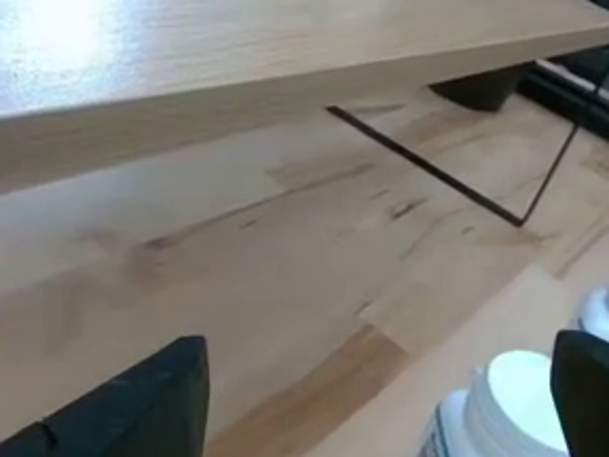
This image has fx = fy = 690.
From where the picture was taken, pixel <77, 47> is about 136 mm away.
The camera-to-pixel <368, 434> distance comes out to 276 mm.
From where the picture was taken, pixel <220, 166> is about 421 mm away.
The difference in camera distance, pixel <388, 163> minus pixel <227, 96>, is 349 mm.
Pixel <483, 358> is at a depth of 339 mm.
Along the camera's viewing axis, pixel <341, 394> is 290 mm out.
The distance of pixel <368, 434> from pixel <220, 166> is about 204 mm.
